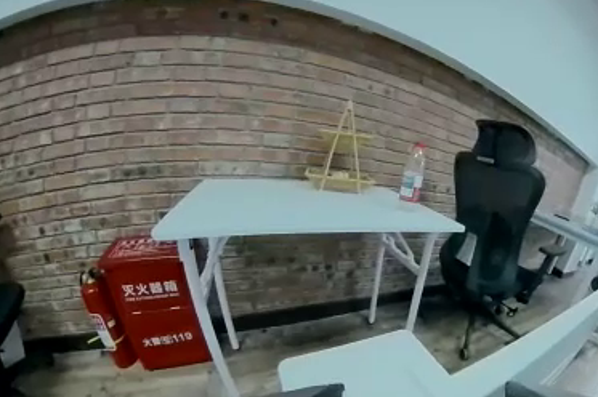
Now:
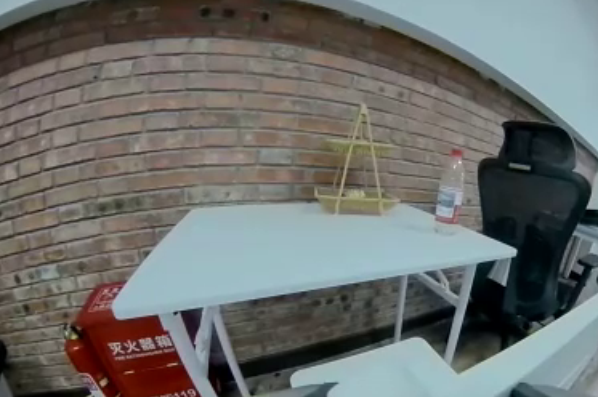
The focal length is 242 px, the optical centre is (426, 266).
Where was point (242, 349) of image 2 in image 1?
[236, 305]
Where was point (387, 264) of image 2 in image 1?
[346, 224]
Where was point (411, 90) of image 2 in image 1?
[397, 88]
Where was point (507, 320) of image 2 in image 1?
[474, 299]
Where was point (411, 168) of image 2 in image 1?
[394, 157]
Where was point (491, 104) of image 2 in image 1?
[474, 104]
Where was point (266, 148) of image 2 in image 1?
[270, 132]
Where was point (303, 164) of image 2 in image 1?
[299, 147]
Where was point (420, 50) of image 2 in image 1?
[408, 53]
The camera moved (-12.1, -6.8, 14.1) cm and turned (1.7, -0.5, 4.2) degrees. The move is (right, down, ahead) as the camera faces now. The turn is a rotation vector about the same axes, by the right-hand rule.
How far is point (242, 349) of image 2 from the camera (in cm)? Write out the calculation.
In image 1: (236, 305)
Lens distortion: too large to triangulate
Estimated depth ≈ 84.5 cm
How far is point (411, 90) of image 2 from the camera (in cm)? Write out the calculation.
In image 1: (397, 88)
Lens distortion: too large to triangulate
Estimated depth ≈ 85.7 cm
